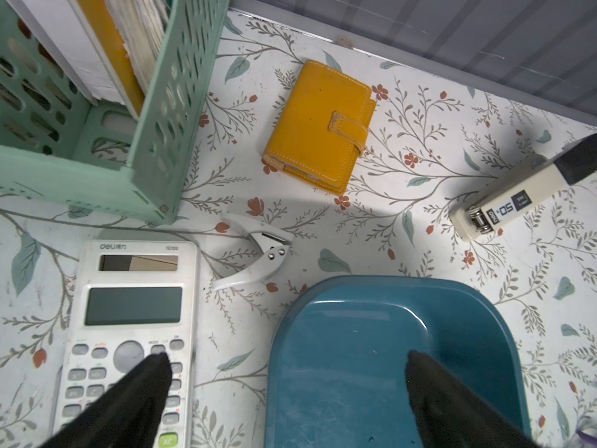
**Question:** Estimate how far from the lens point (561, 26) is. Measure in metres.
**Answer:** Its depth is about 0.276 m.

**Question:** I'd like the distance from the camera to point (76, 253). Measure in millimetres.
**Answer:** Looks like 171 mm.

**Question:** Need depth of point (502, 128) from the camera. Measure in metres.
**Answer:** It's 0.301 m away.

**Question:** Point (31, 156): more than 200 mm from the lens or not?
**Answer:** no

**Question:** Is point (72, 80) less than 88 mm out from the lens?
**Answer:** no

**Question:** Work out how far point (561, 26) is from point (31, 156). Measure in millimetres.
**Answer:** I get 454 mm.

